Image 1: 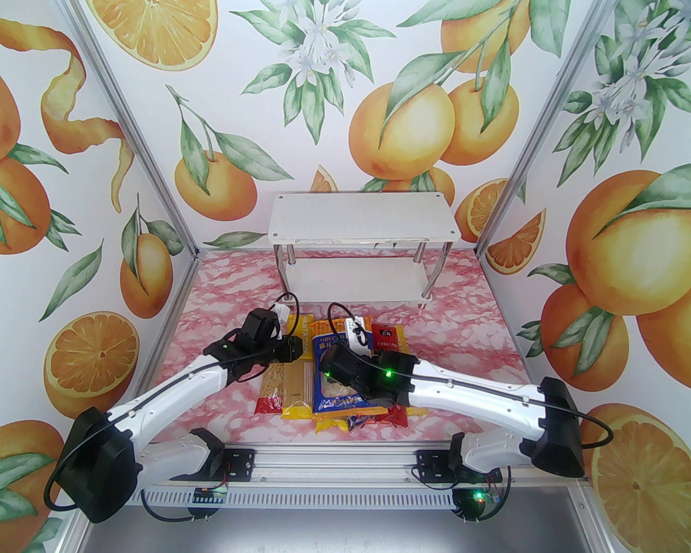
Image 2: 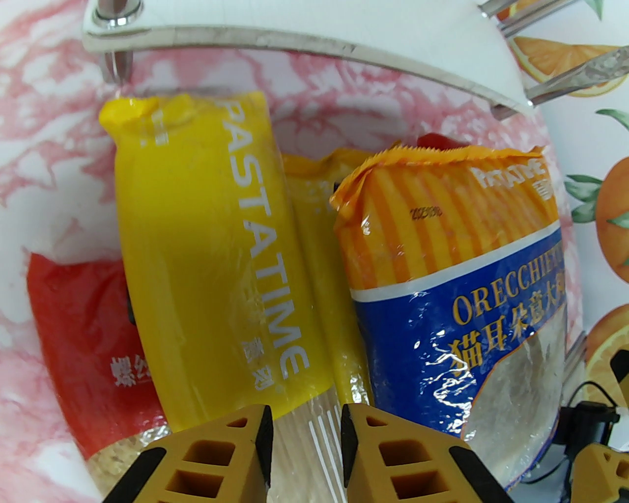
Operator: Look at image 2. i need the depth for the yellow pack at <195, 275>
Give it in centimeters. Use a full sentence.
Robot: The distance from the camera to the yellow pack at <195, 275> is 12.1 centimetres.
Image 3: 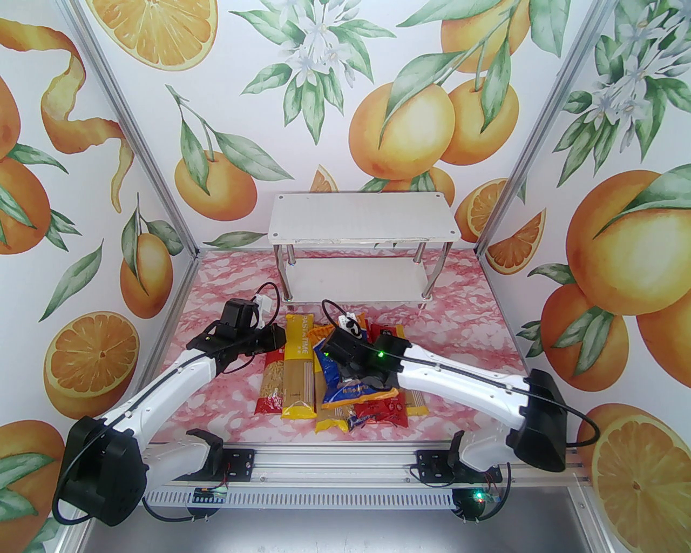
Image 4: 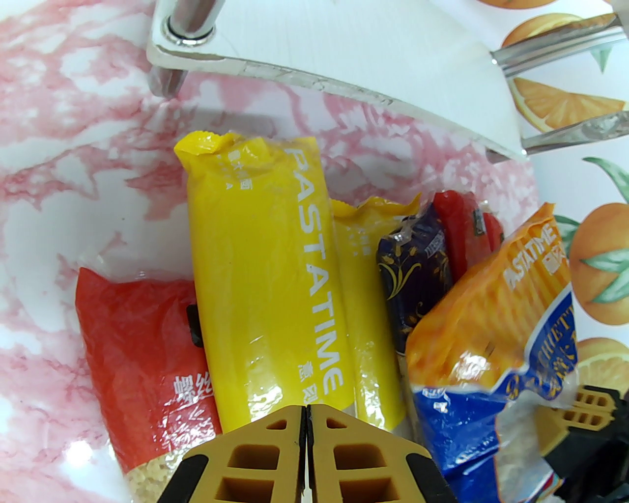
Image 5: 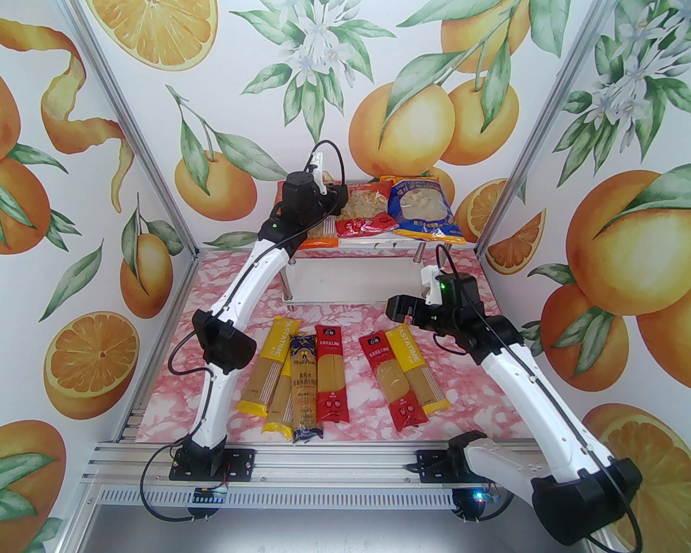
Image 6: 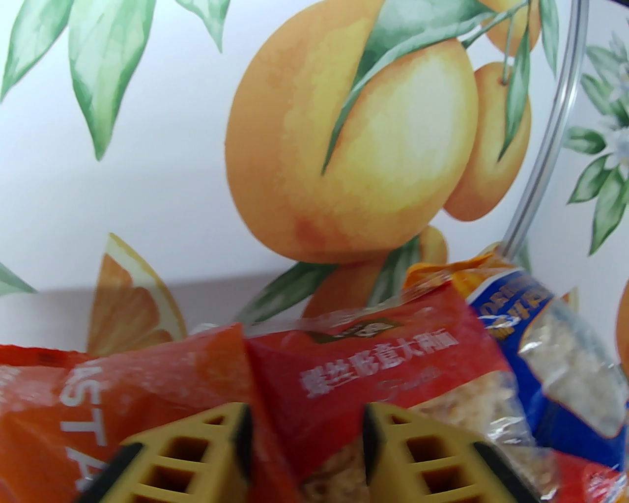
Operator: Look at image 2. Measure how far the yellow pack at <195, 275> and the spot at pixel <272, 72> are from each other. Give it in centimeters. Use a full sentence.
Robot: In the real scene, the yellow pack at <195, 275> and the spot at pixel <272, 72> are separated by 18.3 centimetres, point to point.
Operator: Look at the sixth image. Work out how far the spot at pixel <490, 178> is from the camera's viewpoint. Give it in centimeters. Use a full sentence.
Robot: The estimated depth of the spot at pixel <490, 178> from the camera is 43.2 centimetres.
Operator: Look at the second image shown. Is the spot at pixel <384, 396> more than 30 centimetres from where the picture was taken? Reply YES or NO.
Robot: NO
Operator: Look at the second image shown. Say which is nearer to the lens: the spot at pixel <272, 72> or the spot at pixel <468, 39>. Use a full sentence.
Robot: From the camera's viewpoint, the closer of the spot at pixel <272, 72> and the spot at pixel <468, 39> is the spot at pixel <272, 72>.
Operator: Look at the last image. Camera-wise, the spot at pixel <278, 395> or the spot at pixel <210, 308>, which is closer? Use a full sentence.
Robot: Between the spot at pixel <278, 395> and the spot at pixel <210, 308>, the one that comes first in depth is the spot at pixel <278, 395>.
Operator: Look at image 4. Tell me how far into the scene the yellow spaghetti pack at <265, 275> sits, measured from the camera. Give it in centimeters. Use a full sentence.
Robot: The yellow spaghetti pack at <265, 275> appears at a camera distance of 14.5 centimetres.
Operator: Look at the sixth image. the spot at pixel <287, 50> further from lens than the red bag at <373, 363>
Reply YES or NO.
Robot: YES
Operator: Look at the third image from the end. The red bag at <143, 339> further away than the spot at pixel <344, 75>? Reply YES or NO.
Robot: NO
